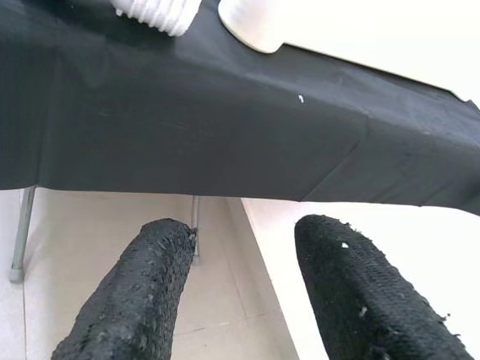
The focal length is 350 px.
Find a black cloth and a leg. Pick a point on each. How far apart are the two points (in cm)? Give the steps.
Black cloth: pixel (68, 95), depth: about 18.9 cm
Leg: pixel (17, 267), depth: about 75.2 cm
Difference in the image plane: about 41.0 cm
Depth difference = 75.2 - 18.9 = 56.3 cm
Straight-line distance = sqrt(difference in the image plane^2 + depth difference^2) = sqrt(41.0^2 + 56.3^2) = 69.6 cm
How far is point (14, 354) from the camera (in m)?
0.683
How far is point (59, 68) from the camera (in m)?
0.176
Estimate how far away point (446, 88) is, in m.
0.485
